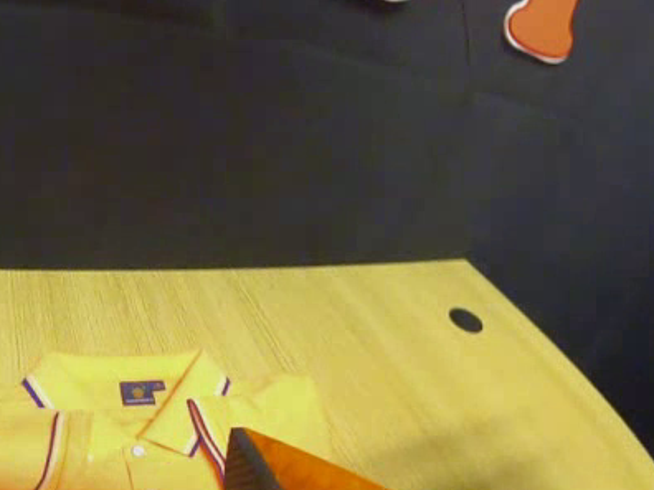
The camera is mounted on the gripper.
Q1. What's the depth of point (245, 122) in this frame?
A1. Roughly 525 millimeters from the viewpoint.

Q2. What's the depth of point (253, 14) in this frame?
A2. Roughly 453 millimeters from the viewpoint.

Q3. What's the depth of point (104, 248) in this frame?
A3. Roughly 552 millimeters from the viewpoint.

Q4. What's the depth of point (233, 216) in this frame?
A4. Roughly 604 millimeters from the viewpoint.

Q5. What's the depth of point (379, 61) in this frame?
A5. Roughly 557 millimeters from the viewpoint.

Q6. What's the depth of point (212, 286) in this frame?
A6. Roughly 615 millimeters from the viewpoint.

